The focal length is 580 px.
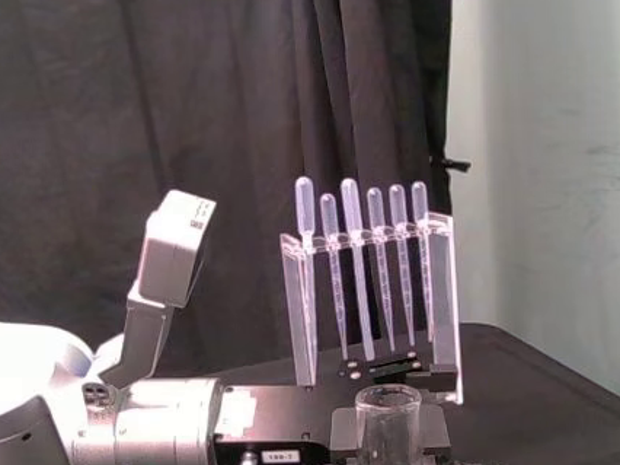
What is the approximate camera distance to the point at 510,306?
123.3cm

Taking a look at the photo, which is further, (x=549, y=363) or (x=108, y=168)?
(x=108, y=168)

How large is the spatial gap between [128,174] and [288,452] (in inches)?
36.93

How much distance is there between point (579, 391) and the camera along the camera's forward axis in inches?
21.91

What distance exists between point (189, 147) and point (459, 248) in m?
0.706

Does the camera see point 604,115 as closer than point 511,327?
Yes

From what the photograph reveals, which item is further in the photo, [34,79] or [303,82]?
[34,79]

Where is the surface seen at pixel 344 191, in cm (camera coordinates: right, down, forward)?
(3.2, -3.7, 52.5)

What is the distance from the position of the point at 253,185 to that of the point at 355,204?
26.19 inches

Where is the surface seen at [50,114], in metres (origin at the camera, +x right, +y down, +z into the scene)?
(-0.500, -0.229, 1.139)

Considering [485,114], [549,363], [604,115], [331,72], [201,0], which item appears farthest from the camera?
[485,114]

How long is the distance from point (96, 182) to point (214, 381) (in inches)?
36.06

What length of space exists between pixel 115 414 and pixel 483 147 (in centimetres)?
107.5

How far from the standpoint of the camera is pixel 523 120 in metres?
1.077

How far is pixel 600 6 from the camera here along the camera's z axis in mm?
827

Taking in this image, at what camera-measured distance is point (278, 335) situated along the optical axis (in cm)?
123.2

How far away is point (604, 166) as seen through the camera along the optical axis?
87.4 centimetres

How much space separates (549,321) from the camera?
1.095m

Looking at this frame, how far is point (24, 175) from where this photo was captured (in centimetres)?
116.3

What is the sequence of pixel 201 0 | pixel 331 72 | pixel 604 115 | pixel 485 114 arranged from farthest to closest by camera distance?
pixel 485 114 → pixel 201 0 → pixel 331 72 → pixel 604 115

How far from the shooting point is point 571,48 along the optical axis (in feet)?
2.979

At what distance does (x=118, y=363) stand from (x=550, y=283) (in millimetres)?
947

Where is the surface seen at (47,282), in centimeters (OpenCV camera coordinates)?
(-53.2, 10.0, 120.5)
